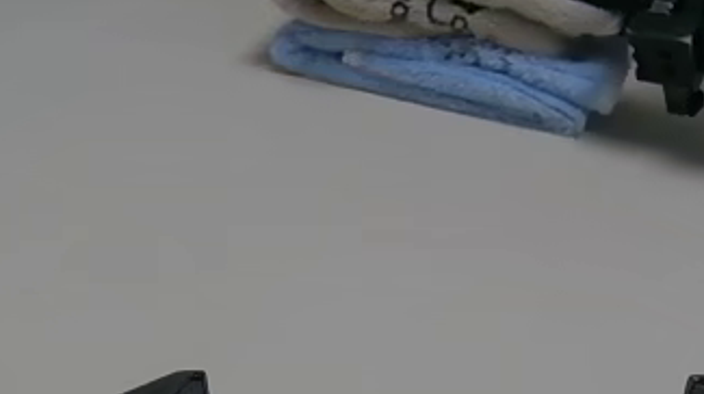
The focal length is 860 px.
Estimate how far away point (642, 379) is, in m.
0.304
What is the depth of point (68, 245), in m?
0.359
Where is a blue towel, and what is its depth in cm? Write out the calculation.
Pixel: (460, 74)
Opposite edges: (290, 71), (621, 89)
Span in pixels = √((621 - 290)² + (89 - 71)²) = 331 px
Physical span ≈ 19.8 cm
Depth = focal length × physical span / span in pixels = 860 × 19.8 / 331 = 51.4 cm
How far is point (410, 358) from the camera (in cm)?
30.3
